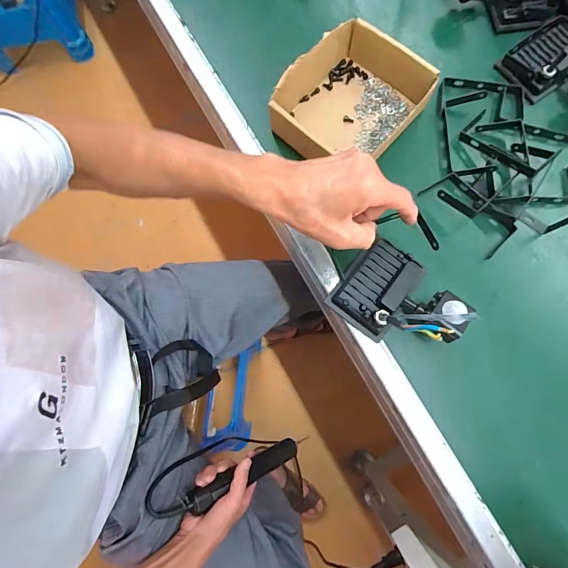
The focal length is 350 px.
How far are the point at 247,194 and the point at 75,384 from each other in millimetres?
240

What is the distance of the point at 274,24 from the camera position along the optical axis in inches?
20.02

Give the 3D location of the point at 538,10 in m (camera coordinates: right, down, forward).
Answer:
(0.339, -0.365, 0.472)

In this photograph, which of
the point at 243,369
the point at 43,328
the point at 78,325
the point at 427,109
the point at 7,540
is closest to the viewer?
the point at 7,540

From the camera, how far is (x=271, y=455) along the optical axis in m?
0.601

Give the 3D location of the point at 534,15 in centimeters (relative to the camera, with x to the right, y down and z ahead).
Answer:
(33.5, -36.0, 47.5)

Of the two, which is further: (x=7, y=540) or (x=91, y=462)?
(x=91, y=462)

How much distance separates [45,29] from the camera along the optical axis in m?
1.221

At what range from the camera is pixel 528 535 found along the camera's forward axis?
38.6 centimetres

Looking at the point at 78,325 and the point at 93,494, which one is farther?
the point at 78,325

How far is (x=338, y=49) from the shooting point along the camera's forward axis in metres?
0.460

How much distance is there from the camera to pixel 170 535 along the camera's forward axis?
0.501m

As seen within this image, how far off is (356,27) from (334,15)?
9.1 cm

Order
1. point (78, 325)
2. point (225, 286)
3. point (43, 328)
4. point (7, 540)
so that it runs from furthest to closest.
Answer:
point (225, 286)
point (78, 325)
point (43, 328)
point (7, 540)

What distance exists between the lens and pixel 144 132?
34.5 cm

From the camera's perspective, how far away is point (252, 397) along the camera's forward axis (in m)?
1.098

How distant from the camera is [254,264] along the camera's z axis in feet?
2.083

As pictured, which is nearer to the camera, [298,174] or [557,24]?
[298,174]

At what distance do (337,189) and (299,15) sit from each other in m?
0.361

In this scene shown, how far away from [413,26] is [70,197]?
1088 mm

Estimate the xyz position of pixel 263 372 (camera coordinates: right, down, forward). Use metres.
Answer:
(-0.066, 0.278, 1.109)

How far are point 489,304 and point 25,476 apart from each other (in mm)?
498

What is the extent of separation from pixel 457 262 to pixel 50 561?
494 mm
